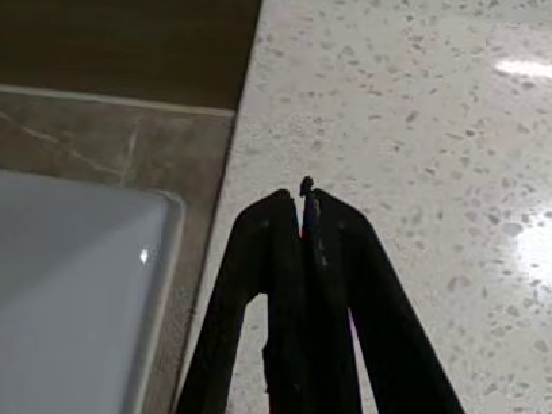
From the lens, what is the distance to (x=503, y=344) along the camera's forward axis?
13.31 inches

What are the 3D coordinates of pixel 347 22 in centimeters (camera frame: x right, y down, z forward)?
(3.1, -8.1, 39.6)

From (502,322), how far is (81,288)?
344mm

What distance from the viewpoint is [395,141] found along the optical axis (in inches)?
14.68

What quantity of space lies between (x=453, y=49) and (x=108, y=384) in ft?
1.065

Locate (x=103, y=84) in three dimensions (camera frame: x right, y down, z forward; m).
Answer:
(-0.127, -0.090, 0.650)

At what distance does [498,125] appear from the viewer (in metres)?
0.371

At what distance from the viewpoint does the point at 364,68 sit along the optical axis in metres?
0.387

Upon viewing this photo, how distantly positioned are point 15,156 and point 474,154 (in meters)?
0.413

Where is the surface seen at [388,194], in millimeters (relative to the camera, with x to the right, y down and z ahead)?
(45, -5, 365)

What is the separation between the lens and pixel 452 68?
383 mm

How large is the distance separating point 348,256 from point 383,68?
276 mm

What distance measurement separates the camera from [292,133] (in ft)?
1.237

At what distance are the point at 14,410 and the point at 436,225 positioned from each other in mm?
350

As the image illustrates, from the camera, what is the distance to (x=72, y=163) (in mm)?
667

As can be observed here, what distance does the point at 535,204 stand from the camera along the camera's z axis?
357 mm

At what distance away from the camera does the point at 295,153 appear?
0.374 meters
